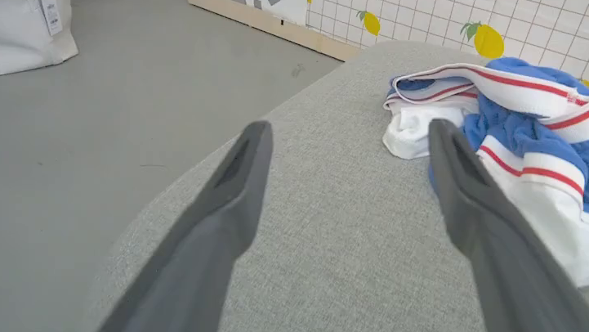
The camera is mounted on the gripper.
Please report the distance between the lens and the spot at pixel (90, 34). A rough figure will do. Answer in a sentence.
The camera is separated from the spot at pixel (90, 34) by 133 centimeters.
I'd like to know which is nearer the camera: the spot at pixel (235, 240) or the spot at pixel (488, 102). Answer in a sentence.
Between the spot at pixel (488, 102) and the spot at pixel (235, 240), the nearer to the camera turns out to be the spot at pixel (235, 240).
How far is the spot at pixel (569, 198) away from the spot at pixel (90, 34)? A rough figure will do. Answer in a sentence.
The spot at pixel (569, 198) and the spot at pixel (90, 34) sit about 146 centimeters from each other.
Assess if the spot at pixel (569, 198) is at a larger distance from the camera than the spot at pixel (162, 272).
yes
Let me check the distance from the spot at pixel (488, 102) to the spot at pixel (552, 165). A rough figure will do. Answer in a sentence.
Taking depth into account, the spot at pixel (488, 102) and the spot at pixel (552, 165) are 8 centimeters apart.
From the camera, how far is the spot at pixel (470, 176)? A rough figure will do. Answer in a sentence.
Looking through the camera, the spot at pixel (470, 176) is about 8 centimeters away.
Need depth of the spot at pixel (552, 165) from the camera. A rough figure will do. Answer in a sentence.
From the lens, the spot at pixel (552, 165) is about 23 centimeters away.
